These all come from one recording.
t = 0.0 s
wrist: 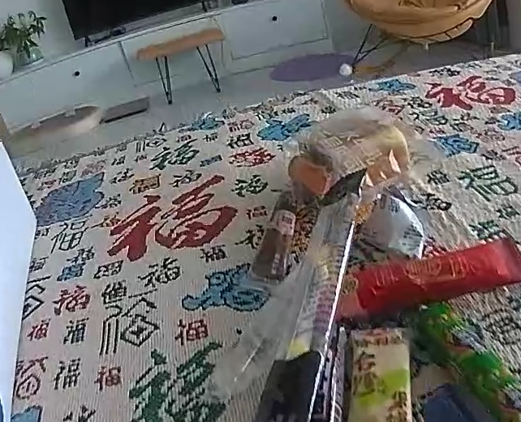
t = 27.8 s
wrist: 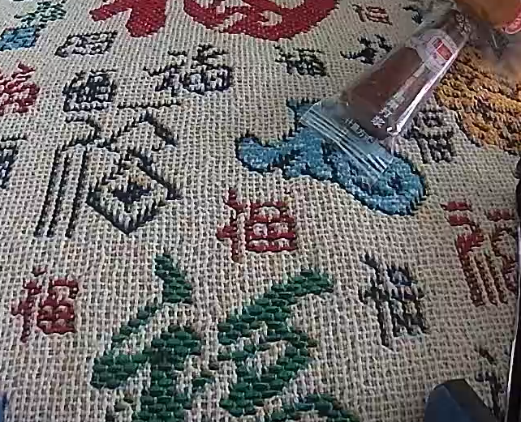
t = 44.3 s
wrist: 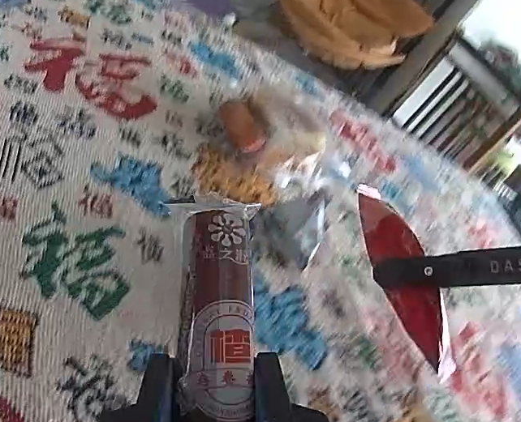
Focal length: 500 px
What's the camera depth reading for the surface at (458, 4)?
Roughly 2458 millimeters.

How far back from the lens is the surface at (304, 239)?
I'd estimate 380 millimeters.

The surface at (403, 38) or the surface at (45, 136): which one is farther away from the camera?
The surface at (403, 38) is deeper.

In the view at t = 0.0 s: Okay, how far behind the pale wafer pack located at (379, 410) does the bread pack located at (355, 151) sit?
The bread pack located at (355, 151) is farther by 177 millimeters.

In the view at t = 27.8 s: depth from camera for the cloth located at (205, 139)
I'd estimate 163 millimeters.

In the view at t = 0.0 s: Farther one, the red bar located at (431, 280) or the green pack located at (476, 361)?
The red bar is farther.

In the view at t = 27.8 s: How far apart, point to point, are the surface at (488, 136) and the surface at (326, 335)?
The distance is about 109 millimeters.

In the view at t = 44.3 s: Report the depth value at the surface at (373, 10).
2445 millimeters.

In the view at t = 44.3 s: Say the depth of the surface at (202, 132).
I'd estimate 441 millimeters.

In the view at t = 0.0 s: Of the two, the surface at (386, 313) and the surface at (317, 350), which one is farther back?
The surface at (386, 313) is the more distant one.

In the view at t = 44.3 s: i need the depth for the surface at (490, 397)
432 millimeters from the camera.

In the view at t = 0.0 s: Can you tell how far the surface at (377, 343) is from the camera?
It's about 258 millimeters away.

